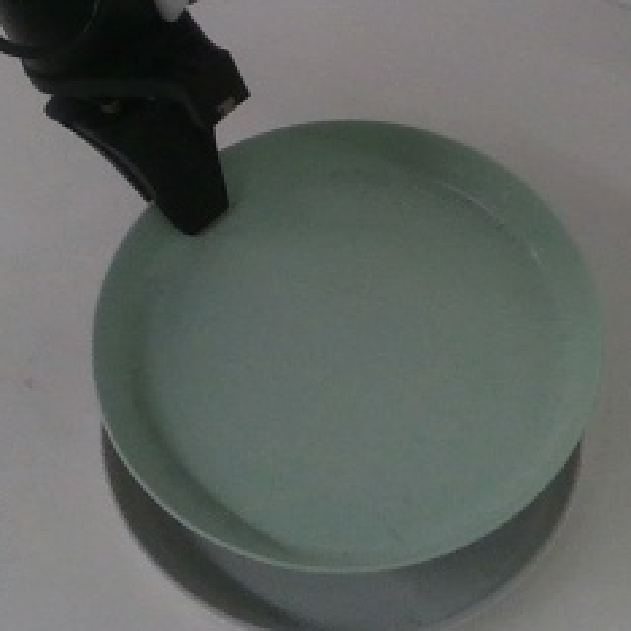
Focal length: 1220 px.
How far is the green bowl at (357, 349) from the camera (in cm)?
45.0
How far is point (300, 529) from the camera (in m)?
0.42
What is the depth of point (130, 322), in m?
0.47
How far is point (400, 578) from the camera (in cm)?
44.1
